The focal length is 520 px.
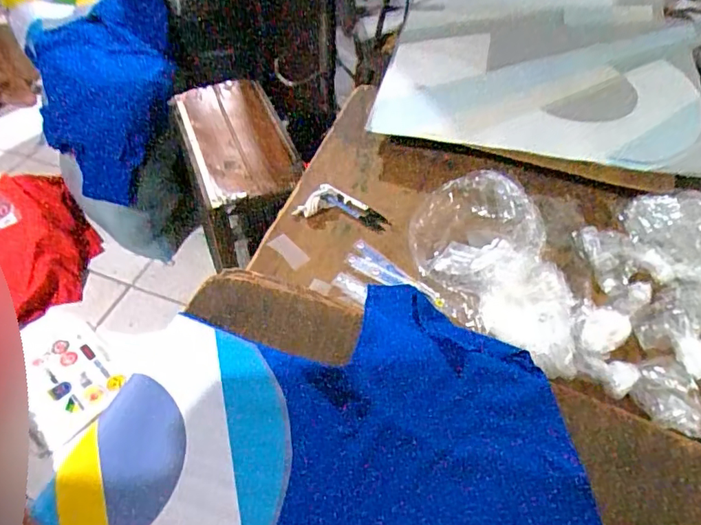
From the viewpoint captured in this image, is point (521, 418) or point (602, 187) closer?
point (521, 418)

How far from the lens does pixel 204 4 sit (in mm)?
1491

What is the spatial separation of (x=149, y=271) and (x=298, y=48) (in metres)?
0.93

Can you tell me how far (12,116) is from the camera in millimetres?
2199

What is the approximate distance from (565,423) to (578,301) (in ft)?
0.55

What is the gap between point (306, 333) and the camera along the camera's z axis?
603 millimetres

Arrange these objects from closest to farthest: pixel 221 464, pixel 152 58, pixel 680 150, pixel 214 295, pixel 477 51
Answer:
1. pixel 221 464
2. pixel 214 295
3. pixel 680 150
4. pixel 477 51
5. pixel 152 58

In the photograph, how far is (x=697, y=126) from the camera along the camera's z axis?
81.4 cm

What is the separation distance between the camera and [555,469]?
510 mm

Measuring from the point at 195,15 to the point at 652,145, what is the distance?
1314mm

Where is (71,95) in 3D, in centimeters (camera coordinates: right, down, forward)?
(-85.1, -50.9, 153.0)

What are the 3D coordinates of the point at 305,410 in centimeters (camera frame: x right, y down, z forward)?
(-4.8, 15.6, 53.9)

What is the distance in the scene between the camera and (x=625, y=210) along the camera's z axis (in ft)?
2.37

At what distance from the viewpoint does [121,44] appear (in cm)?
139.6

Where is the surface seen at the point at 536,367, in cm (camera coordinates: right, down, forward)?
(20.4, 11.7, 58.1)

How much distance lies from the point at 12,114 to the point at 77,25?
3.333ft

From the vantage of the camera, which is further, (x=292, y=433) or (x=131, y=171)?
(x=131, y=171)

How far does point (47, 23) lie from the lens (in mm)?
1510

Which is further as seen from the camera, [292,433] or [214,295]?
[214,295]

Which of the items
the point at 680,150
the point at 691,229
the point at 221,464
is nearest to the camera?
the point at 221,464

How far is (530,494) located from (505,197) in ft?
1.13

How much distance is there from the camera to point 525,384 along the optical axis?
1.852ft

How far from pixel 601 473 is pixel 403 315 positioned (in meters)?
0.25
